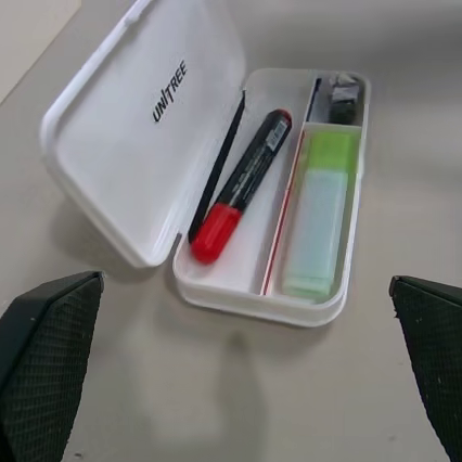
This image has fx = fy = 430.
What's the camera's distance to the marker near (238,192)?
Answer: Around 23.9 centimeters.
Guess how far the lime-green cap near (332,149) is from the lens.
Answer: Around 25.6 centimeters.
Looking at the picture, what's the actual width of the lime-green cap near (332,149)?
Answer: Around 2.6 centimeters.
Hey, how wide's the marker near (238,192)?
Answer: Around 1.7 centimeters.
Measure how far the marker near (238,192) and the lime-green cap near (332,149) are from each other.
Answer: Around 6.6 centimeters.
